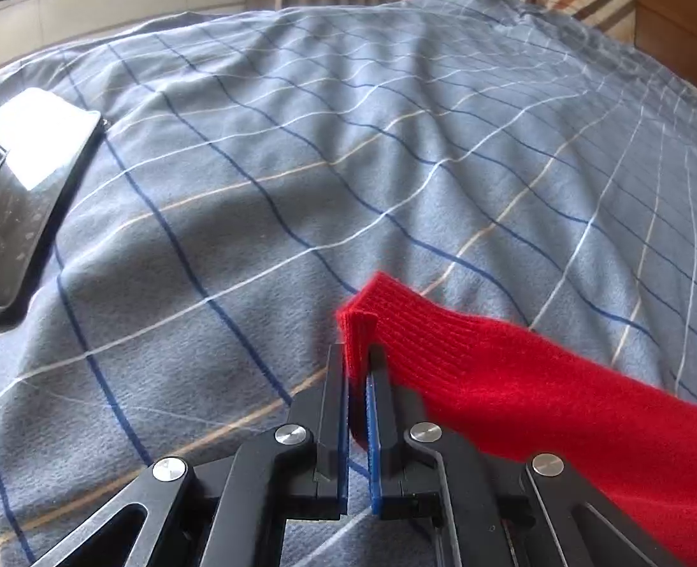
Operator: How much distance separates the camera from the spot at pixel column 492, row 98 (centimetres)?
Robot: Looks like 31.3 cm.
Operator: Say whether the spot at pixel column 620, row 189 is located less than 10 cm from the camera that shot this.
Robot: no
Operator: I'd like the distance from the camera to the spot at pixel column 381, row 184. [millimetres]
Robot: The spot at pixel column 381, row 184 sits about 212 mm away.
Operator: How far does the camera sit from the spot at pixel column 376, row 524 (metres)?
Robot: It's 0.101 m away.
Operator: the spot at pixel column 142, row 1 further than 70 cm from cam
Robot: yes
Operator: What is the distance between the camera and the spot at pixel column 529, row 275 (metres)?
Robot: Maybe 0.180 m.
